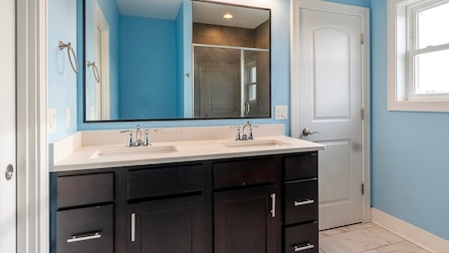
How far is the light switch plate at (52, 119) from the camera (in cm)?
126.1
